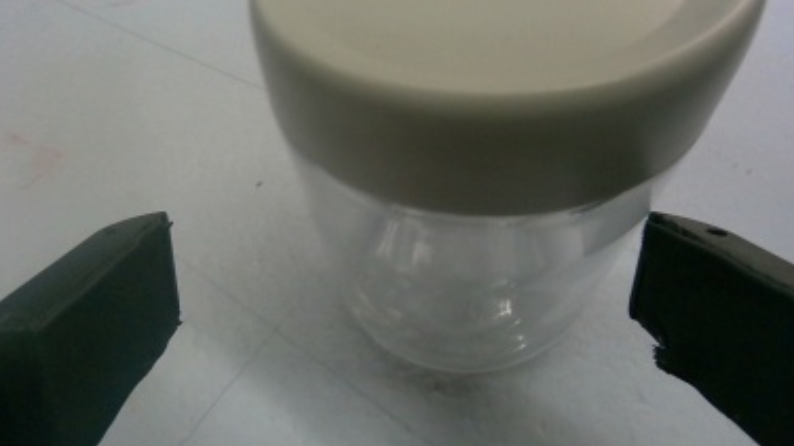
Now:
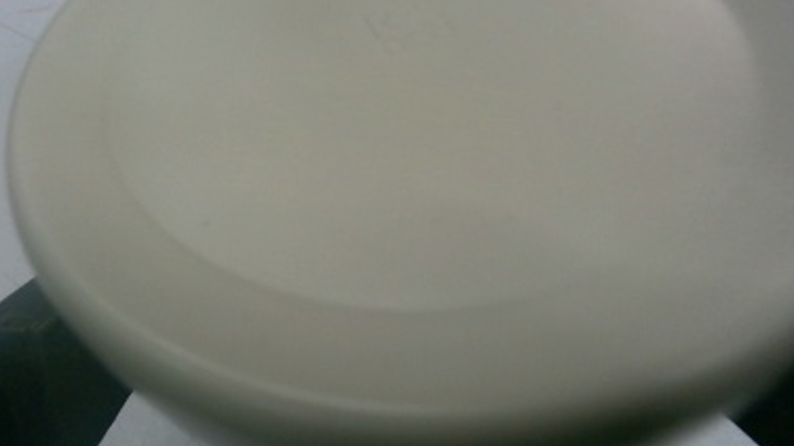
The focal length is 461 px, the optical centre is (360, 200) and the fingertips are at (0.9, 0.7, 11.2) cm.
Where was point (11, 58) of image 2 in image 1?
[104, 42]
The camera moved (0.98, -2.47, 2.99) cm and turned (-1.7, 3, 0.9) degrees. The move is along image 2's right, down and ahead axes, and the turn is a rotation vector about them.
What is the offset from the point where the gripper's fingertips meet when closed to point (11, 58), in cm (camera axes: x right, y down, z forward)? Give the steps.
Same point in image 1: (104, 42)
Lens distortion: small
Without the rotation = (104, 42) rotated by (1.7, -3, -0.9) degrees = (66, 26)
Disparity in x = 66 − 11 = 55 px
Pixels from centre = 66 − 360 = -294 px
Depth = (focal length × move right − pixels from centre × move ahead) ÷ disparity = (461 × 0.98 − (-294) × 2.99) ÷ 55 = (451.78 − (-879.06)) ÷ 55 = 1330.84 ÷ 55 = 24.2 cm
Right of the camera ≈ -18.5 cm
Down from the camera ≈ -7.6 cm
From the fingertips = (right, down, depth) − fingertips = (-18.5, -7.6, 24.2) − (0.9, 0.7, 11.2) = (-19.4, -8.3, 13.0) cm
Between the fingers? no
